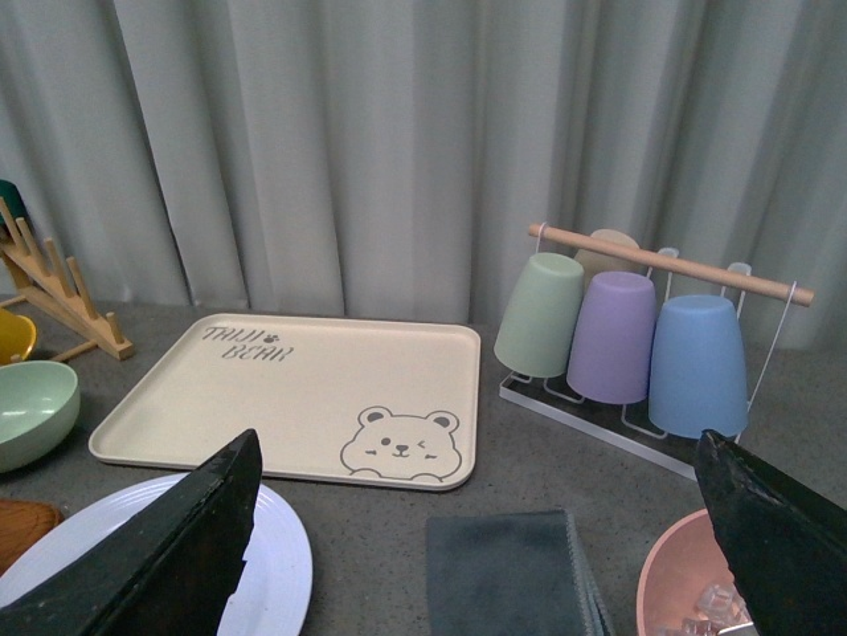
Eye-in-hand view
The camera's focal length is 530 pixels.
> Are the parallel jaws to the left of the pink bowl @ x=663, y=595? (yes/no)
yes
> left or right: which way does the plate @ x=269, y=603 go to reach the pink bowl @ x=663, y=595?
right
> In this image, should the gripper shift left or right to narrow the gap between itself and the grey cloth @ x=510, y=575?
right
